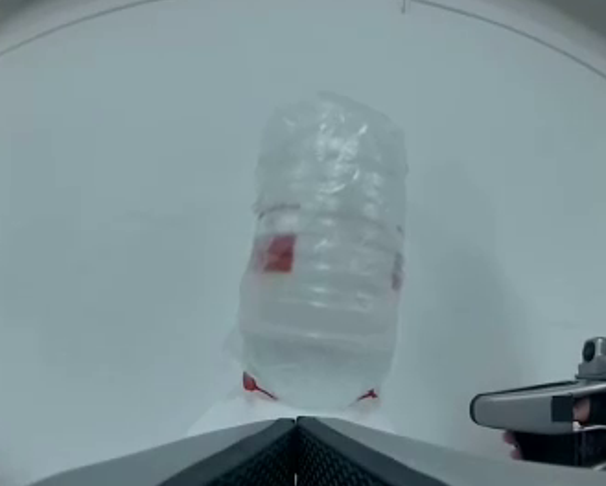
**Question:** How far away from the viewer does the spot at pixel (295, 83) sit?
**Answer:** About 29.9 in

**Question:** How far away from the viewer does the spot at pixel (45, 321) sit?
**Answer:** About 24.4 in

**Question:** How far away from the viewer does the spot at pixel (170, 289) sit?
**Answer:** About 24.7 in

